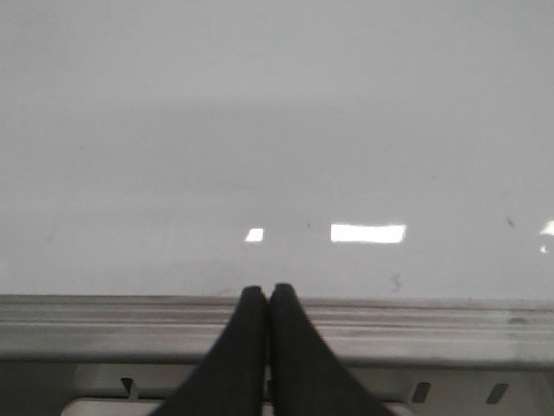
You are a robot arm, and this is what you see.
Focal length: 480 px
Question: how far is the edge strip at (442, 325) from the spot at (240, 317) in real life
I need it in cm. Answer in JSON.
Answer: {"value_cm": 8.0}

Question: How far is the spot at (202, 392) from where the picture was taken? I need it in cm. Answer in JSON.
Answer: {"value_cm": 7.2}

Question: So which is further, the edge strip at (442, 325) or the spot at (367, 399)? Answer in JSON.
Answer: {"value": "edge strip at (442, 325)"}

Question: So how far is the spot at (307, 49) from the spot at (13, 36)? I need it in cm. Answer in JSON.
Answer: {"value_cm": 10.3}

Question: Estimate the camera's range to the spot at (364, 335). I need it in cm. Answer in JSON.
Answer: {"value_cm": 15.0}

